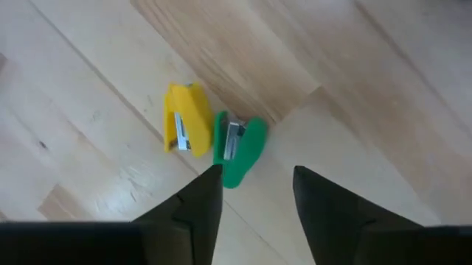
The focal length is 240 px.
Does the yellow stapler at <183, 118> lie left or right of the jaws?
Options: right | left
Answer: left
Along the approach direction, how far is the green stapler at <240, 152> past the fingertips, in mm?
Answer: 9 mm
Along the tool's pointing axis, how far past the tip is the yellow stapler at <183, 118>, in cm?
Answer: 1.0 cm
